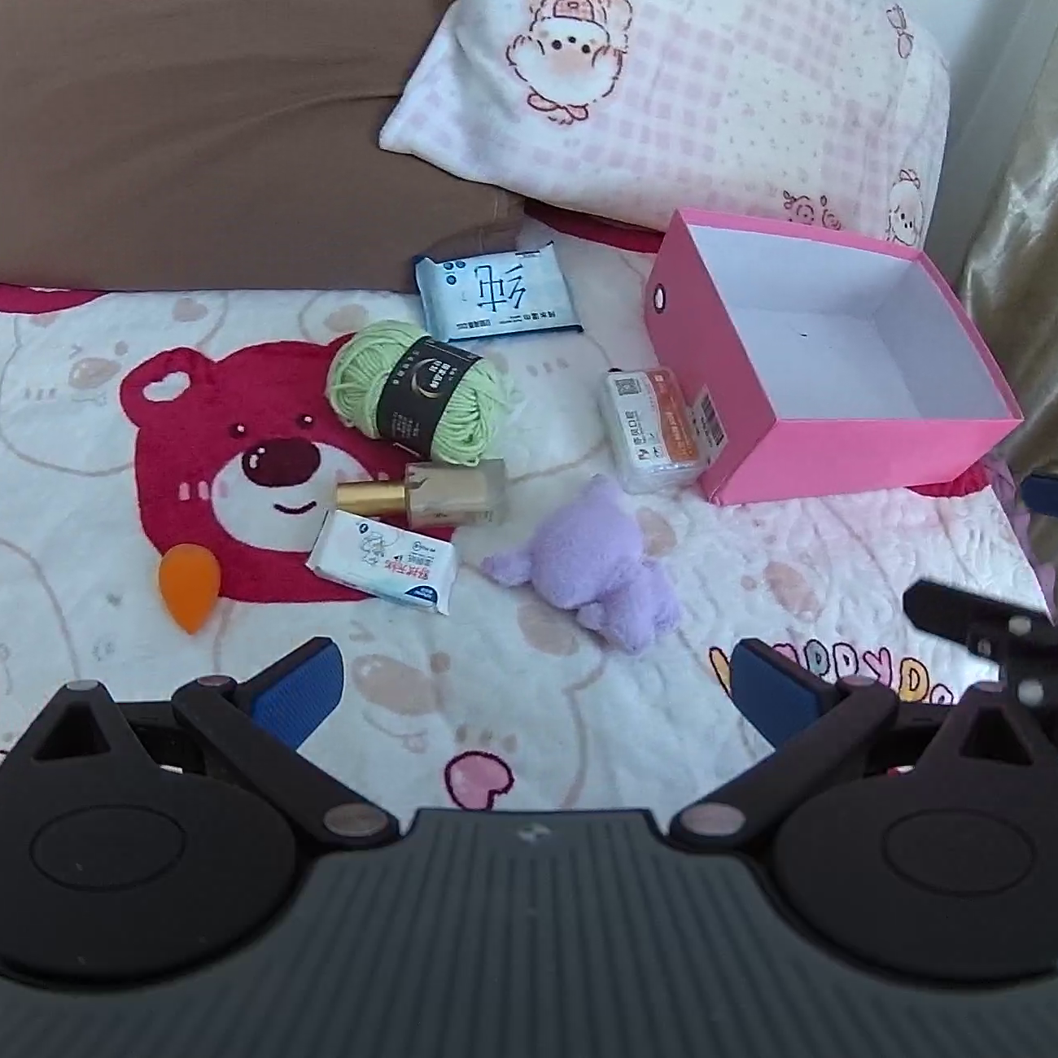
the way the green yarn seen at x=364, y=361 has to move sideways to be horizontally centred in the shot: right.
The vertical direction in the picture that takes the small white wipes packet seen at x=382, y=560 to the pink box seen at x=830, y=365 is up.
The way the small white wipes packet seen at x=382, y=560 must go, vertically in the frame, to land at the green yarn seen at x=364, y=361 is up.
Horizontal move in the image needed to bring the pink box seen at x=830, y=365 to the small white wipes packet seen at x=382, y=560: left.
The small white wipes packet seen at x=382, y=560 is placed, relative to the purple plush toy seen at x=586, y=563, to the left in this shot.
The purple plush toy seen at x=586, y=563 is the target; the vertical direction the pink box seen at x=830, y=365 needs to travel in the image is down.
